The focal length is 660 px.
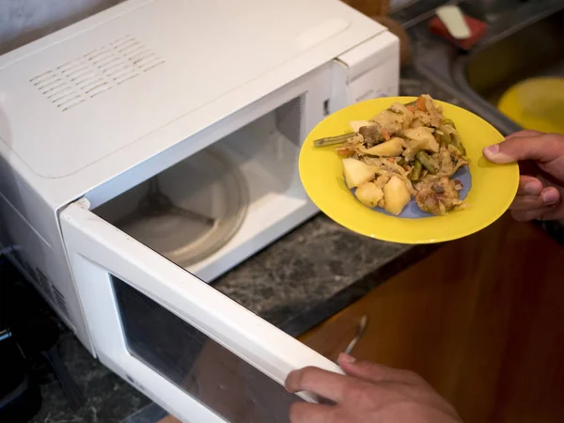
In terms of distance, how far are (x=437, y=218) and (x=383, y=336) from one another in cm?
37

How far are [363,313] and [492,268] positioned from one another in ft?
0.89

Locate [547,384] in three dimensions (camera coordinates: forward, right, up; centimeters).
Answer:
(119, 48, -31)

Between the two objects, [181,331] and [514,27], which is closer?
[181,331]

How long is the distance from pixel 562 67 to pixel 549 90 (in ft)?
0.37

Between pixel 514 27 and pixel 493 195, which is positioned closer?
pixel 493 195

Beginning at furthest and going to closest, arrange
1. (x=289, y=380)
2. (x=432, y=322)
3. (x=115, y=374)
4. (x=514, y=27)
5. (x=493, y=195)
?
1. (x=514, y=27)
2. (x=432, y=322)
3. (x=115, y=374)
4. (x=493, y=195)
5. (x=289, y=380)

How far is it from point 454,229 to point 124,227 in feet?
1.40

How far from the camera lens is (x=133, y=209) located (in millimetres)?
876

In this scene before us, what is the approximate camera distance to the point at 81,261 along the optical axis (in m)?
0.66

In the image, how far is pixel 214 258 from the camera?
2.67 feet

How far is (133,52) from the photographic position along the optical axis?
789mm

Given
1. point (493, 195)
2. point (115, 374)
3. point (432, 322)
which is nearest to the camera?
point (493, 195)

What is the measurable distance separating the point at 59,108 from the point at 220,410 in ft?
1.22

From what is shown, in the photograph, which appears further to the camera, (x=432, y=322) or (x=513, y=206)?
(x=432, y=322)

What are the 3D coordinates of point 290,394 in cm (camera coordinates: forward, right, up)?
(59, 1, -16)

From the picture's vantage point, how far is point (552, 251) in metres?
0.98

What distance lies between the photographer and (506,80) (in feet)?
4.26

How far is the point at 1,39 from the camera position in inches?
36.0

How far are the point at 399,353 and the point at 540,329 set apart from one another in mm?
264

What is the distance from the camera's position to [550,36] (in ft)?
4.31

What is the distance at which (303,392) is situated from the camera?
0.54 m

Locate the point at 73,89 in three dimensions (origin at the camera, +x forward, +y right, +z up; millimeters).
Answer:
(746, -237, 138)
